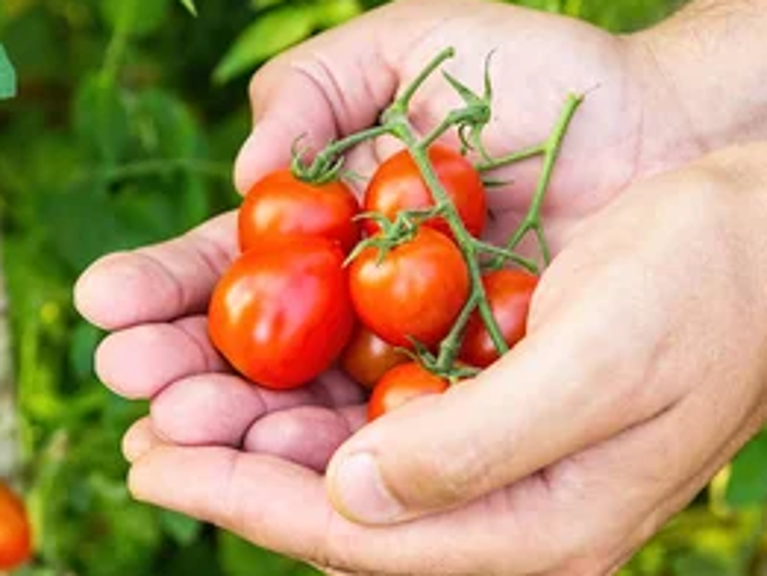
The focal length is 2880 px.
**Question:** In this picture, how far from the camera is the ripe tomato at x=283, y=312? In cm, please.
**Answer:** 69.8 centimeters

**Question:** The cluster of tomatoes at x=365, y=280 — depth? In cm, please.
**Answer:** 70.7 centimeters

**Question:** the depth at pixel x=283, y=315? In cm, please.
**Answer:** 69.8 centimeters

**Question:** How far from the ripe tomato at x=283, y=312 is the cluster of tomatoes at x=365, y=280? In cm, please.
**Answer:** 2.3 centimeters

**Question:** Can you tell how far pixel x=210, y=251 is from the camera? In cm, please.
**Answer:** 76.6 centimeters

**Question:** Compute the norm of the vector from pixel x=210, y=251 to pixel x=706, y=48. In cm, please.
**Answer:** 14.7 centimeters

